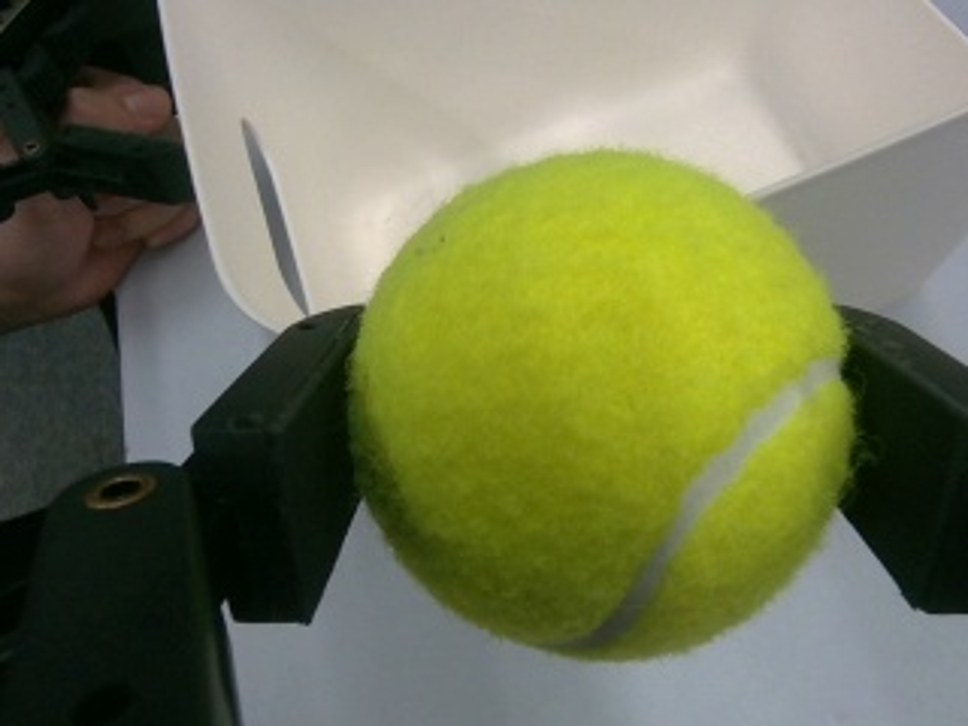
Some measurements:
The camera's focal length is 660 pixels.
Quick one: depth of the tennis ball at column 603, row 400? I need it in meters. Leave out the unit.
0.067
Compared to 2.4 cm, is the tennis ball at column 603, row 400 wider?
yep
